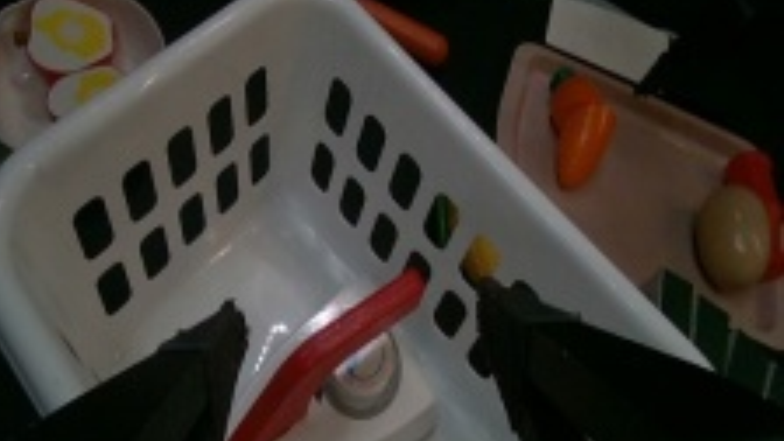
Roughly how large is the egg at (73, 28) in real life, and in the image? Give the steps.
Actual size ≈ 4.6 cm
Endpoints: (64, 72), (79, 0)
Size in the image = sqrt((79 - 64)^2 + (72 - 0)^2) = 74 px
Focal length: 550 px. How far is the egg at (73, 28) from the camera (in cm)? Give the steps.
Depth = focal length * actual size / size in the image = 550 * 4.6 / 74 = 34.2 cm
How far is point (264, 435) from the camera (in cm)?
25.3
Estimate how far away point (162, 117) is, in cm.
25.3
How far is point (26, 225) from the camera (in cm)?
21.1
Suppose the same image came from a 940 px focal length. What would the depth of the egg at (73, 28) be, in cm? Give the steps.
Depth = focal length * actual size / size in the image = 940 * 4.6 / 74 = 58.4 cm
